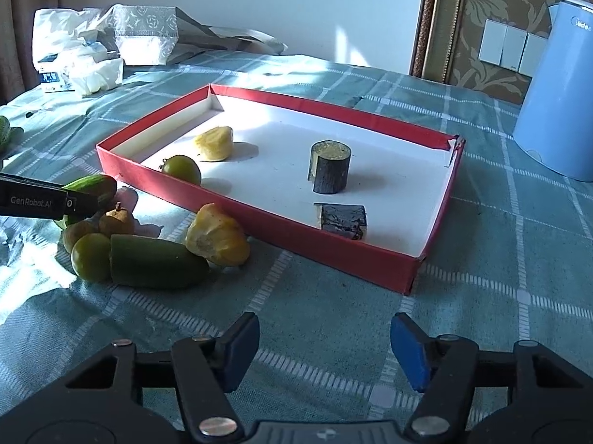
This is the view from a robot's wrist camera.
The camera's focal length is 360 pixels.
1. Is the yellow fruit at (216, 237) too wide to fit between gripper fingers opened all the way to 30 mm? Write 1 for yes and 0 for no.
1
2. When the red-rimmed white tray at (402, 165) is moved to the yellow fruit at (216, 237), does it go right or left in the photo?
left
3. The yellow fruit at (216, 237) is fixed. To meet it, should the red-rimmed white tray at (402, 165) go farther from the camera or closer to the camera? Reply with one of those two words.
closer
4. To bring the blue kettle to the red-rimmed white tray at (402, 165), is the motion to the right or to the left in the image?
left
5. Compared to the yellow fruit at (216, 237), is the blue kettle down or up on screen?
up
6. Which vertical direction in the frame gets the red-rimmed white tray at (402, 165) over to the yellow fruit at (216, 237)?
down
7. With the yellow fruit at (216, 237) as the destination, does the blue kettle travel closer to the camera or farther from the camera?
closer
